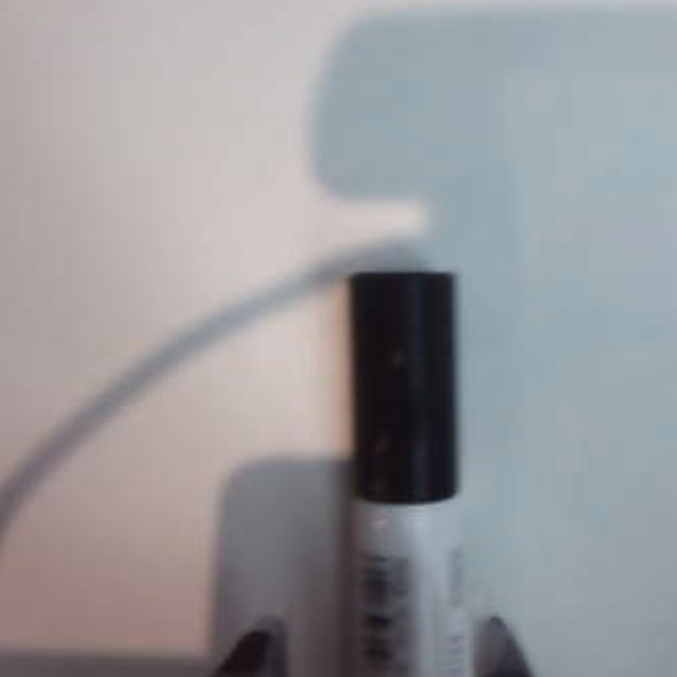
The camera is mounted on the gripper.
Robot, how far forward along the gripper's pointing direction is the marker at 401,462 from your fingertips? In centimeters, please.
about 3.0 centimeters
